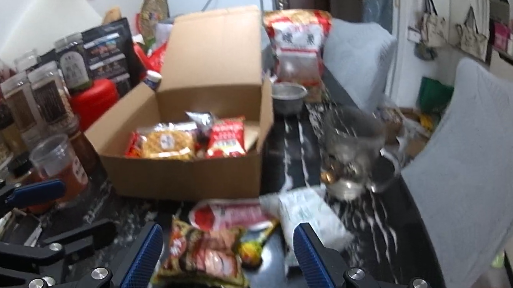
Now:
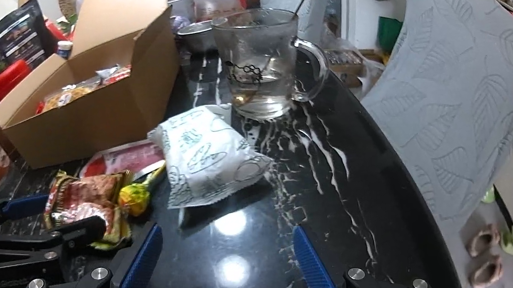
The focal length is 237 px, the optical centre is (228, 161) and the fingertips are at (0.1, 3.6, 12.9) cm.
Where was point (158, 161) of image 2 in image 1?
[265, 221]
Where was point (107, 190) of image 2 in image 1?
[232, 244]
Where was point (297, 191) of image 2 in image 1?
[364, 258]
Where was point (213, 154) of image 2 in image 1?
[321, 230]
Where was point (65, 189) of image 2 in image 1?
[196, 240]
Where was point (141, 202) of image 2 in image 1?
[259, 257]
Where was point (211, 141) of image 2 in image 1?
[319, 220]
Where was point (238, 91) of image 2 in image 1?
[326, 171]
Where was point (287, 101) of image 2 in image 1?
[361, 187]
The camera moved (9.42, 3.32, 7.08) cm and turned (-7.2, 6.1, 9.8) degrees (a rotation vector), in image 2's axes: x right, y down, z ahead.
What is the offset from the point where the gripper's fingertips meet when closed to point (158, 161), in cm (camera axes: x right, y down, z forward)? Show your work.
Same point in image 1: (265, 221)
Lens distortion: small
With the camera's turn undone = (265, 221) rotated by (7.2, -6.1, -9.8) degrees = (246, 185)
Parallax in x = 246 − 158 = 88 px
Pixels from centre = 246 − 228 = 18 px
Depth = (focal length × move right − pixels from centre × move ahead) / parallax = (237 × 9.42 − 18 × 7.08) / 88 = (2232.54 − 127.44) / 88 = 2105.1 / 88 = 23.9 cm
Right of the camera ≈ -7.2 cm
Down from the camera ≈ -0.1 cm
From the fingertips = (right, down, depth) − fingertips = (-7.2, -0.1, 23.9) − (0.1, 3.6, 12.9) = (-7.3, -3.7, 11.0) cm
Would closing now pinch that exact spot? no
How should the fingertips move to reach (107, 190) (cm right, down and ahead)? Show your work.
Same point in image 1: (232, 244)
Lens distortion: too large to triangulate
Estimated depth ≈ 18.3 cm
Right of the camera ≈ -10.3 cm
Down from the camera ≈ 2.4 cm
From the fingertips = (right, down, depth) − fingertips = (-10.3, 2.4, 18.3) − (0.1, 3.6, 12.9) = (-10.4, -1.2, 5.4) cm
Would closing now pinch that exact spot? no
